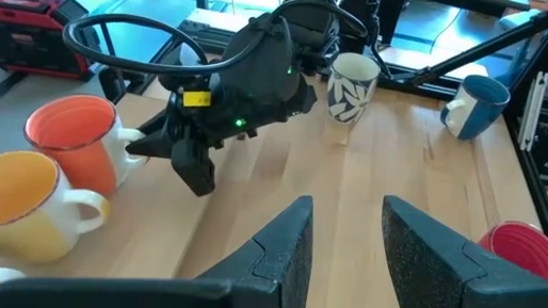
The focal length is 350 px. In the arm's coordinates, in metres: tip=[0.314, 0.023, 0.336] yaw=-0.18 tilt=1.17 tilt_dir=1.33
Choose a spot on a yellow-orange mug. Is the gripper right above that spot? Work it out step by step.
Yellow-orange mug: at (28, 225)
Spot straight below the gripper: below the picture
Offset right in the picture ≈ -0.238 m
Offset up in the picture ≈ 0.106 m
Picture right, in the arm's axes = (cos(yaw), sin(yaw)) = (cos(-0.18), sin(-0.18)) = (0.984, -0.179)
Picture up, in the arm's axes = (-sin(yaw), cos(yaw)) = (0.179, 0.984)
Move = offset right × picture right + offset up × picture up = -0.238 × (0.984, -0.179) + 0.106 × (0.179, 0.984) = (-0.215, 0.147) m
New position = tip + move = (0.314, 0.023) + (-0.215, 0.147) = (0.099, 0.170) m
Distance to move = √((-0.215)² + 0.147²) = 0.260 m
Lined up (within 0.02 m)? 0.260 ≥ 0.02, so no
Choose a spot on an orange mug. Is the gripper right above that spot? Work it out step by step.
Orange mug: at (75, 132)
Spot straight below the gripper: below the picture
Offset right in the picture ≈ -0.260 m
Offset up in the picture ≈ 0.231 m
Picture right, in the arm's axes = (cos(yaw), sin(yaw)) = (cos(-0.18), sin(-0.18)) = (0.984, -0.179)
Picture up, in the arm's axes = (-sin(yaw), cos(yaw)) = (0.179, 0.984)
Move = offset right × picture right + offset up × picture up = -0.260 × (0.984, -0.179) + 0.231 × (0.179, 0.984) = (-0.214, 0.274) m
New position = tip + move = (0.314, 0.023) + (-0.214, 0.274) = (0.100, 0.297) m
Distance to move = √((-0.214)² + 0.274²) = 0.348 m
Lined up (within 0.02 m)? 0.348 ≥ 0.02, so no
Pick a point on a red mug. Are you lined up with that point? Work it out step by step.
Red mug: at (514, 240)
Spot straight below the gripper: below the picture
Offset right in the picture ≈ 0.275 m
Offset up in the picture ≈ 0.166 m
Picture right, in the arm's axes = (cos(yaw), sin(yaw)) = (cos(-0.18), sin(-0.18)) = (0.984, -0.179)
Picture up, in the arm's axes = (-sin(yaw), cos(yaw)) = (0.179, 0.984)
Move = offset right × picture right + offset up × picture up = 0.275 × (0.984, -0.179) + 0.166 × (0.179, 0.984) = (0.300, 0.114) m
New position = tip + move = (0.314, 0.023) + (0.300, 0.114) = (0.614, 0.137) m
Distance to move = √(0.300² + 0.114²) = 0.321 m
Lined up (within 0.02 m)? 0.321 ≥ 0.02, so no
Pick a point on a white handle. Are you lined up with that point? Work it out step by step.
White handle: at (78, 196)
Spot straight below the gripper: below the picture
Offset right in the picture ≈ -0.213 m
Offset up in the picture ≈ 0.142 m
Picture right, in the arm's axes = (cos(yaw), sin(yaw)) = (cos(-0.18), sin(-0.18)) = (0.984, -0.179)
Picture up, in the arm's axes = (-sin(yaw), cos(yaw)) = (0.179, 0.984)
Move = offset right × picture right + offset up × picture up = -0.213 × (0.984, -0.179) + 0.142 × (0.179, 0.984) = (-0.184, 0.178) m
New position = tip + move = (0.314, 0.023) + (-0.184, 0.178) = (0.130, 0.201) m
Distance to move = √((-0.184)² + 0.178²) = 0.256 m
Lined up (within 0.02 m)? 0.256 ≥ 0.02, so no
